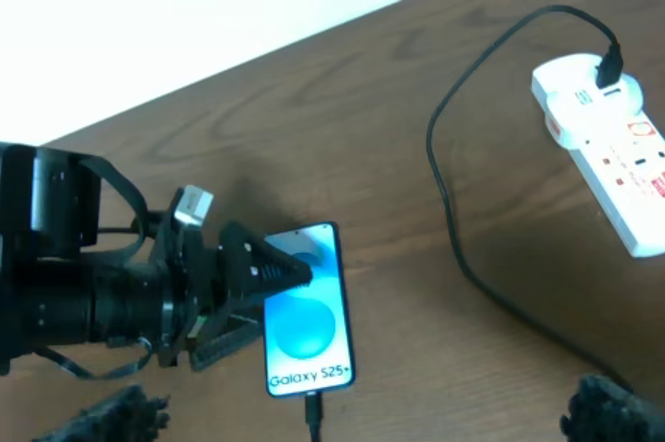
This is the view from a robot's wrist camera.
- A robot computes the horizontal offset from the strip at (623,145) to the phone at (308,312) in image pixels, with x increasing rightward. Is that offset negative or positive?
(1) positive (2) negative
- (2) negative
- Were this image turned on its side counterclockwise, would the phone at (308,312) be shown below or above the strip at (623,145)?
(1) below (2) above
- (1) below
- If this picture were rotated 90 degrees counterclockwise, which of the strip at (623,145) or the phone at (308,312) would be further left?
(1) the phone (2) the strip
- (2) the strip
